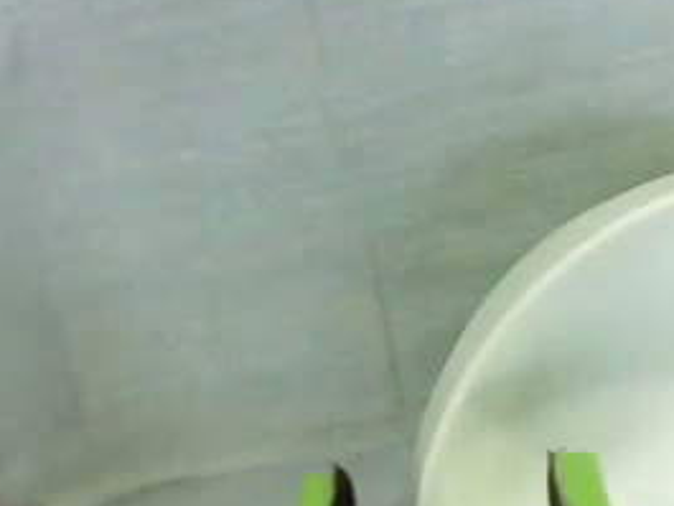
(1) Find the distance between pixel column 375, row 314 and the camera. In m, please. Answer in JSON.
Solution: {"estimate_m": 0.180}
(2) Find the distance between pixel column 39, row 219 and the camera. In m, please. Answer in JSON.
Solution: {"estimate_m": 0.164}
(3) Find the distance between pixel column 260, row 433 and the camera. In m, please. Answer in JSON.
Solution: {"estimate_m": 0.184}
(4) Find the distance between pixel column 47, row 380 and the camera. In m, please. Answer in JSON.
Solution: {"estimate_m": 0.175}
